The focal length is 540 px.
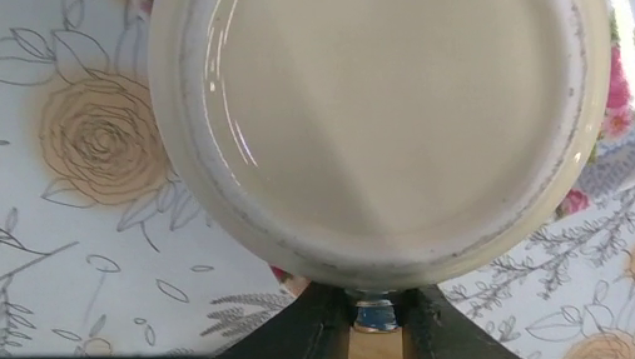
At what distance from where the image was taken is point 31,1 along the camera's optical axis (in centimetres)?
17.2

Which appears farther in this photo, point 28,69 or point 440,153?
point 28,69

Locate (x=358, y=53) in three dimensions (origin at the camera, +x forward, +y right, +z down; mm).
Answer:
(96, 8, -22)

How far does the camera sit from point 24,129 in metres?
0.182

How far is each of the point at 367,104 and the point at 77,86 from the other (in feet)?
0.386

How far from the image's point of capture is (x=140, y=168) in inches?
7.35

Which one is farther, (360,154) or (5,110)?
(5,110)

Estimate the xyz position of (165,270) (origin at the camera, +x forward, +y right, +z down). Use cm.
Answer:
(19.7, -5.3, 3.3)

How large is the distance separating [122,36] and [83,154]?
0.040 meters

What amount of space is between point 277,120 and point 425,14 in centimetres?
3.2

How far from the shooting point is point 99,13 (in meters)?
0.174

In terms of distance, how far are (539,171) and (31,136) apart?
0.513 ft

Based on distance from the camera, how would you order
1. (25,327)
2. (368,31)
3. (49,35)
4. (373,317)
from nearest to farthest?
1. (368,31)
2. (373,317)
3. (49,35)
4. (25,327)

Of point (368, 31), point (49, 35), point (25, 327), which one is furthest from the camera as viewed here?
point (25, 327)

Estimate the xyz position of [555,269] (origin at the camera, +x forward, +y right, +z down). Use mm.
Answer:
(210, 98, 37)

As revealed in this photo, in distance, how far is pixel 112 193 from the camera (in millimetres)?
188

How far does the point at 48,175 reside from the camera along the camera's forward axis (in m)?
0.186

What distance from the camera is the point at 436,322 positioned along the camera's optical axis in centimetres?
9.4

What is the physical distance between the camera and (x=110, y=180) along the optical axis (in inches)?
7.38

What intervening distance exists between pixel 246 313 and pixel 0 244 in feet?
0.275

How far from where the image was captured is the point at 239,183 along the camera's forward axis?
0.344ft

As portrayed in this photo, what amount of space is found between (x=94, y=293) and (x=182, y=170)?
11.1 cm

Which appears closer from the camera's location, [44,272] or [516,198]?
[516,198]
